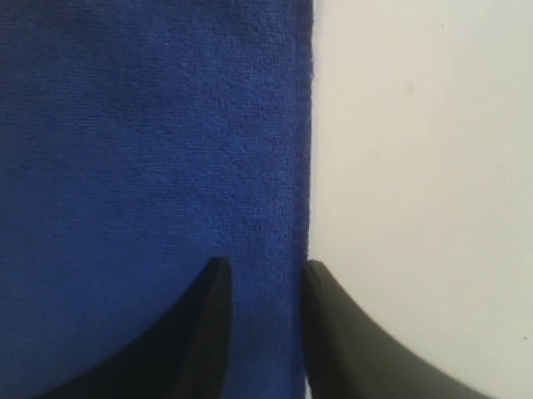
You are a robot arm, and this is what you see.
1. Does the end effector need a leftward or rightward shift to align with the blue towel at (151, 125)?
For the blue towel at (151, 125), it's left.
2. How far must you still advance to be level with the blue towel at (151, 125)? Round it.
3 centimetres forward.
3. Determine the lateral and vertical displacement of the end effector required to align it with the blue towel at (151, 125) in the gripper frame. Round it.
You'd move 4 centimetres left and 4 centimetres up.
